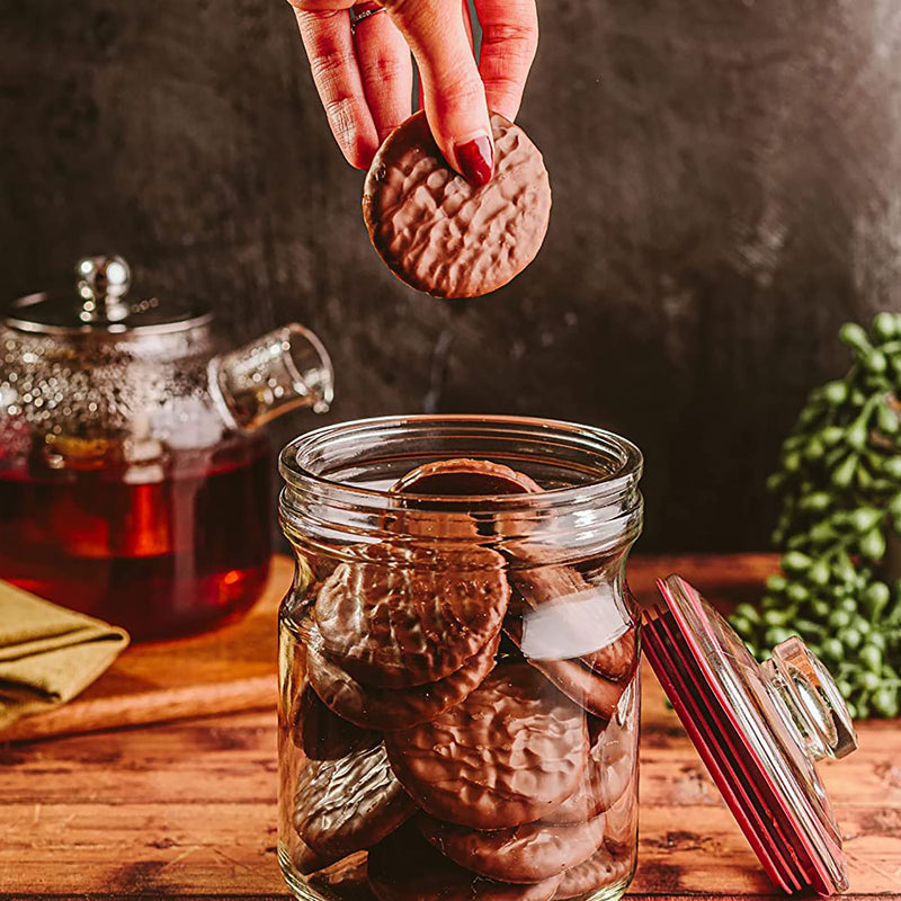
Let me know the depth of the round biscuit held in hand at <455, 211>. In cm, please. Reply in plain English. In camera coordinates, the round biscuit held in hand at <455, 211> has a depth of 62.4 centimetres.
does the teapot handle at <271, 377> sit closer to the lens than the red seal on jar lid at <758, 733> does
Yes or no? No
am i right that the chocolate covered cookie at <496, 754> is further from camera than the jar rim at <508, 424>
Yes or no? No
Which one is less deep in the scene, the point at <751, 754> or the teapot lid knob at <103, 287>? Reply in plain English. Looking at the point at <751, 754> and the teapot lid knob at <103, 287>, the camera sits closer to the point at <751, 754>.
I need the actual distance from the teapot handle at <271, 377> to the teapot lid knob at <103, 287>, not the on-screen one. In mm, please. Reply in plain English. From the teapot handle at <271, 377> to the teapot lid knob at <103, 287> it is 81 millimetres.
